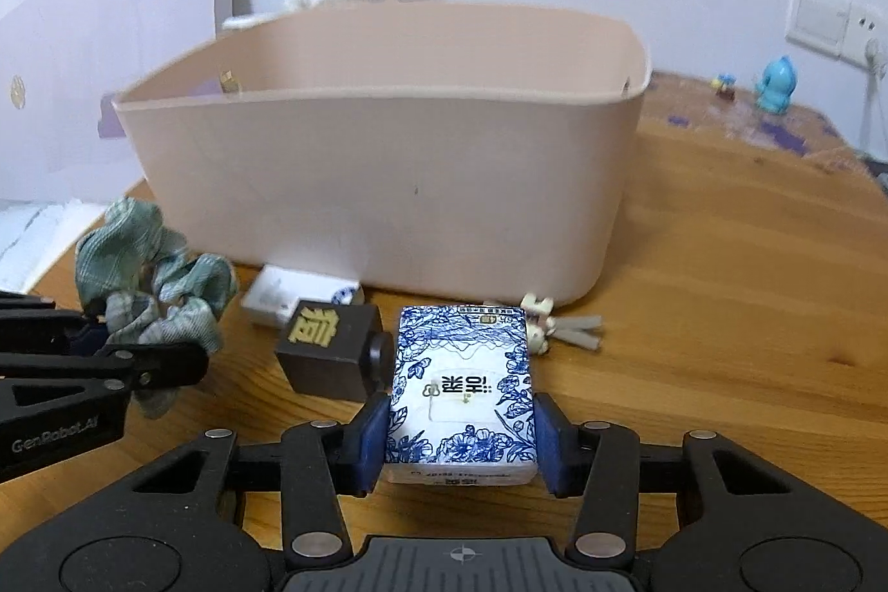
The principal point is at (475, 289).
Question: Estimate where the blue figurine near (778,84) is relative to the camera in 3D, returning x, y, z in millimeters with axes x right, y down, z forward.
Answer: [378, -256, 451]

